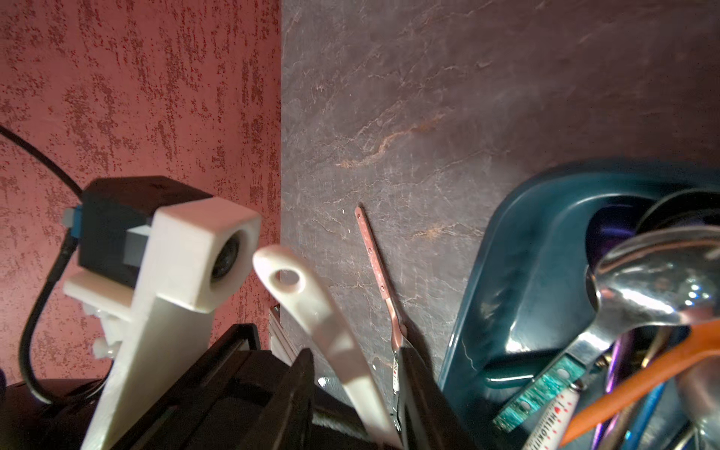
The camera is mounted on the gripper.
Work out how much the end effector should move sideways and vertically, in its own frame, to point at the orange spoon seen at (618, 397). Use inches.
right by 5.6 in, then down by 2.1 in
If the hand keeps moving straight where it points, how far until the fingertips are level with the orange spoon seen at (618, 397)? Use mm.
21 mm
